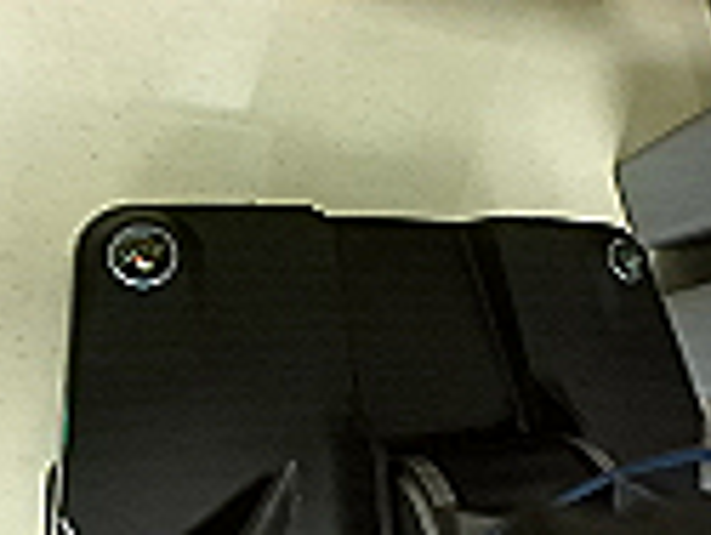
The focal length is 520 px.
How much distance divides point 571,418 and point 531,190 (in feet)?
1.967

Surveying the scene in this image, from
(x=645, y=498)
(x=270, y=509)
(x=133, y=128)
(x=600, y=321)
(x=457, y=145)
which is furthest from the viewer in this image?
(x=457, y=145)

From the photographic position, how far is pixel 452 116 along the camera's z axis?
0.988m

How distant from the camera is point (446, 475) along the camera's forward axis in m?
0.367

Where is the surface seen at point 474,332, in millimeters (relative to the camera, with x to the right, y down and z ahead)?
(128, 70, 548)

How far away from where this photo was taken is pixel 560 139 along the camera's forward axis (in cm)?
107.1

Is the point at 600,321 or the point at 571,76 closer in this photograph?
the point at 600,321

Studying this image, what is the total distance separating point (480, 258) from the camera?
0.583 meters

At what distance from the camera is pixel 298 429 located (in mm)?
426

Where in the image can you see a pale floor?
(321, 99)

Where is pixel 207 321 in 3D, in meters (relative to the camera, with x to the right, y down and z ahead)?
(-0.125, 0.046, 0.443)

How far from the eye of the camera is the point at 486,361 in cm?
53.6

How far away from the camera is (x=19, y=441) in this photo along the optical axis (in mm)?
623

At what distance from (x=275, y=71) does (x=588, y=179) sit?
668mm

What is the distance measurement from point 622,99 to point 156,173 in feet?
3.372

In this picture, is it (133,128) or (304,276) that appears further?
(133,128)

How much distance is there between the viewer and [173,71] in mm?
818

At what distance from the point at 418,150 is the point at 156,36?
0.468 metres
